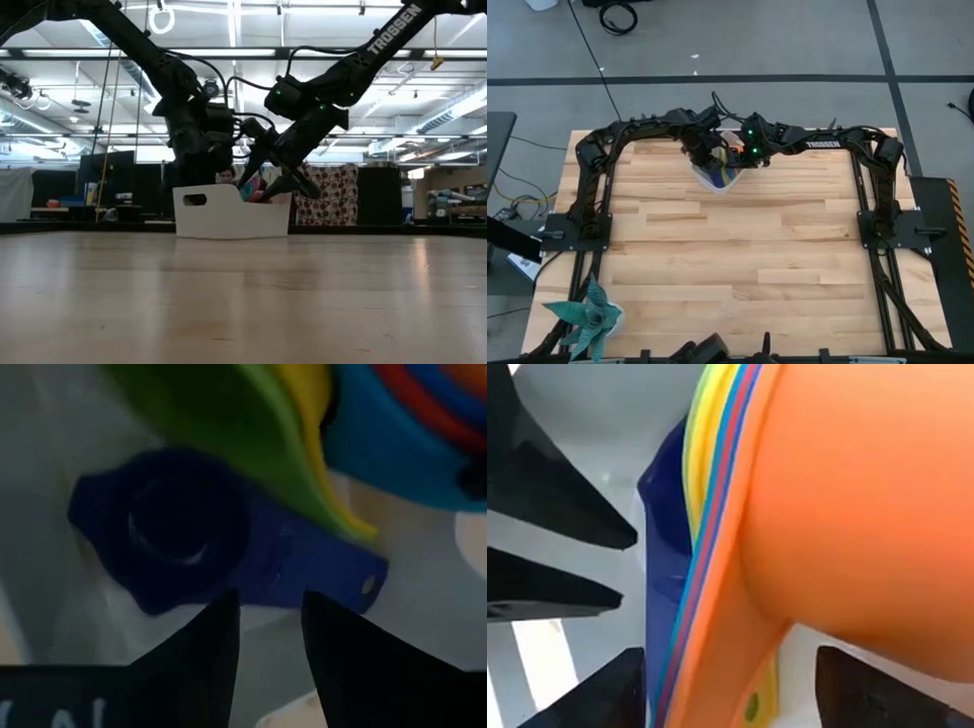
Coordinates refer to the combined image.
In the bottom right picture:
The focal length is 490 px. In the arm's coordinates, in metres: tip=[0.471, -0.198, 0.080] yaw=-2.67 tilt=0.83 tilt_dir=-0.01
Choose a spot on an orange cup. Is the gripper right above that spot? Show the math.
Orange cup: pixel (936, 473)
Going straight down, the gripper lands at: (734, 664)
Error right in the image ≈ 0.045 m
Error up in the image ≈ 0.035 m
Image right, in the arm's axes = (cos(yaw), sin(yaw)) = (cos(-2.67), sin(-2.67)) = (-0.891, -0.454)
Image up, in the arm's axes = (-sin(yaw), cos(yaw)) = (0.454, -0.891)
Move = error right · image right + error up · image up = 0.045 · (-0.891, -0.454) + 0.035 · (0.454, -0.891) = (-0.024, -0.052) m
Goal = tip + move = (0.471, -0.198) + (-0.024, -0.052) = (0.447, -0.250) m
Distance to move = √((-0.024)² + (-0.052)²) = 0.057 m
Lined up (within 0.02 m)? 0.057 ≥ 0.02, so no
